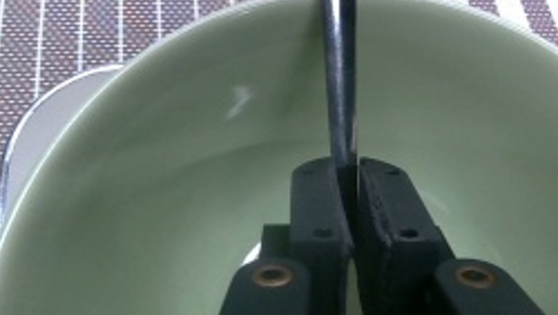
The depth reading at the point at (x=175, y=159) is 99 millimetres.
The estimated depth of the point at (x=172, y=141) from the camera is 97 millimetres.
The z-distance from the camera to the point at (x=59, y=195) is 77 millimetres.
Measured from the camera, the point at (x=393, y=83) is 97 millimetres away.
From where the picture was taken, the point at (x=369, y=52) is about 90 millimetres away.
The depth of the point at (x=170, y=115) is 93 millimetres.
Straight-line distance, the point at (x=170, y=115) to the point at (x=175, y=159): 11 millimetres.
